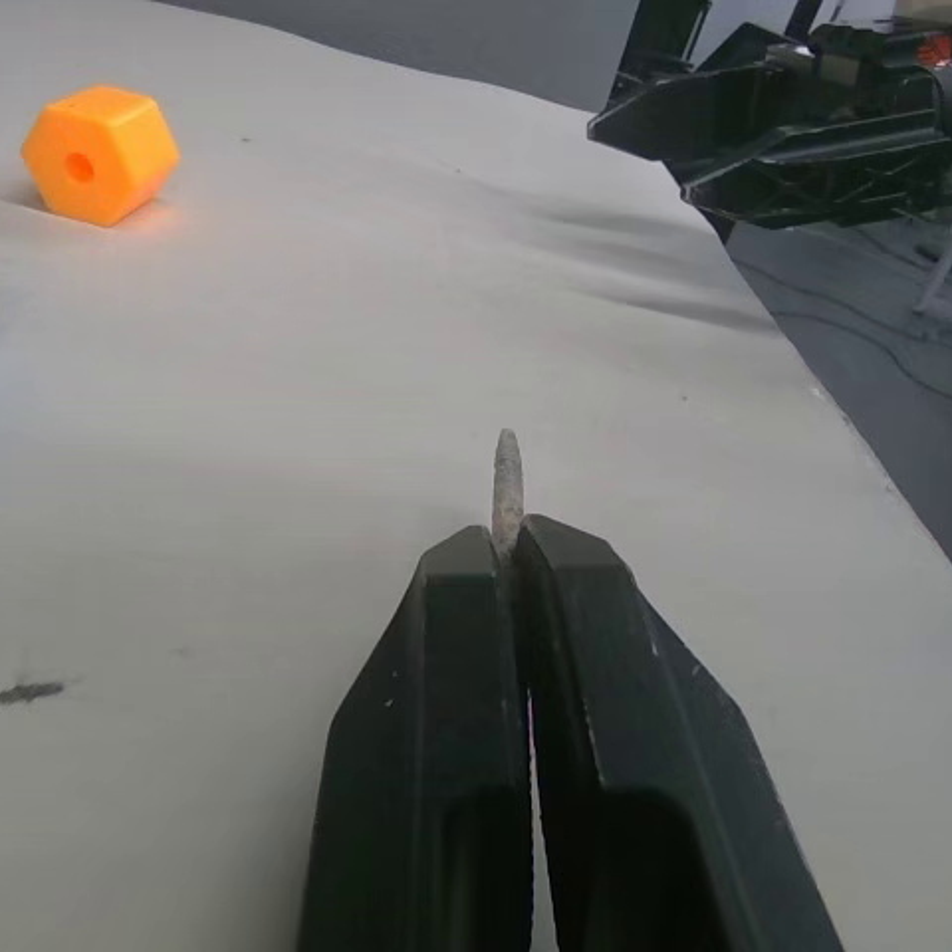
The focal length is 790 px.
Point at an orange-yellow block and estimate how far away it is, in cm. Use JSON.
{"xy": [100, 149], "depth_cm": 19.9}
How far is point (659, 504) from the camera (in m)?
0.162
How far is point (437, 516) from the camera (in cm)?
14.2
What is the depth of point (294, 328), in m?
0.189
